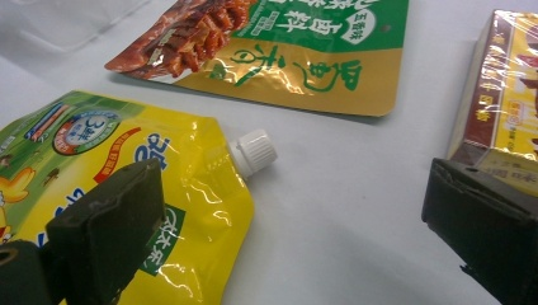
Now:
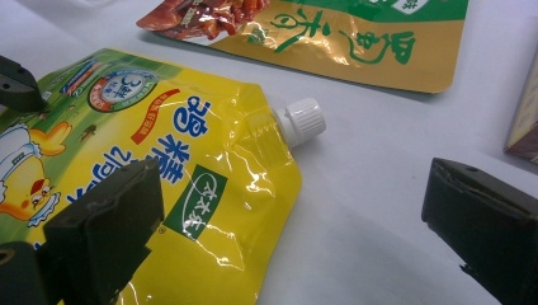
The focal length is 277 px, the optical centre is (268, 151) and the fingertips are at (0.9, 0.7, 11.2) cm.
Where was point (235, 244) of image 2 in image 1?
[194, 275]
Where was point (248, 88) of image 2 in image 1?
[205, 122]
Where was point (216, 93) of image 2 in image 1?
[175, 129]
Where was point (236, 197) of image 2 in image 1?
[195, 229]
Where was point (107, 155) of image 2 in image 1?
[69, 197]
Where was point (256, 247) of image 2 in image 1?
[213, 277]
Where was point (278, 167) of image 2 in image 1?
[233, 197]
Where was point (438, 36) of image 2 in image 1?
[381, 63]
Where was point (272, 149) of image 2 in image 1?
[226, 180]
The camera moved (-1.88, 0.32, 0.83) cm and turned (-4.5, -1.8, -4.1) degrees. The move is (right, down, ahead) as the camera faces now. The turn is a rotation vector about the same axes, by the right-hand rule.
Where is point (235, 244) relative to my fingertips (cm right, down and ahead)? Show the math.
Same point in image 1: (194, 275)
Lens distortion: small
Corrected for the turn = (194, 275) rotated by (4.5, 1.8, 4.1) degrees = (198, 244)
Shift in x = 198 - 235 = -37 px
Pixels from centre = 198 - 268 = -70 px
Depth = (focal length · move right - pixels from centre · move ahead) / shift = (277 · (-1.88) - (-70) · 0.83) / (-37) = (-520.76 - (-58.1)) / (-37) = -462.66 / (-37) = 12.5 cm
Right of the camera = (x - centre x) · depth / focal length = (235 - 268) · 12.5 / 277 = -1.5 cm
Down from the camera = (y - centre y) · depth / focal length = (244 - 151) · 12.5 / 277 = 4.2 cm
From the fingertips = (right, down, depth) - fingertips = (-1.5, 4.2, 12.5) - (0.9, 0.7, 11.2) = (-2.4, 3.5, 1.3) cm
Is that point where the fingertips would close? no
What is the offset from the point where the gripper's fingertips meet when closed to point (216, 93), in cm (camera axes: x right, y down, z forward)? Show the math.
Same point in image 1: (175, 129)
Lens distortion: small
Corrected for the turn = (175, 129) rotated by (4.5, 1.8, 4.1) degrees = (186, 101)
Shift in x = 186 - 216 = -30 px
Pixels from centre = 186 - 268 = -82 px
Depth = (focal length · move right - pixels from centre · move ahead) / shift = (277 · (-1.88) - (-82) · 0.83) / (-30) = (-520.76 - (-68.06)) / (-30) = -452.7 / (-30) = 15.1 cm
Right of the camera = (x - centre x) · depth / focal length = (216 - 268) · 15.1 / 277 = -2.8 cm
Down from the camera = (y - centre y) · depth / focal length = (93 - 151) · 15.1 / 277 = -3.2 cm
From the fingertips = (right, down, depth) - fingertips = (-2.8, -3.2, 15.1) - (0.9, 0.7, 11.2) = (-3.7, -3.9, 3.9) cm
Is that point where the fingertips would close? no
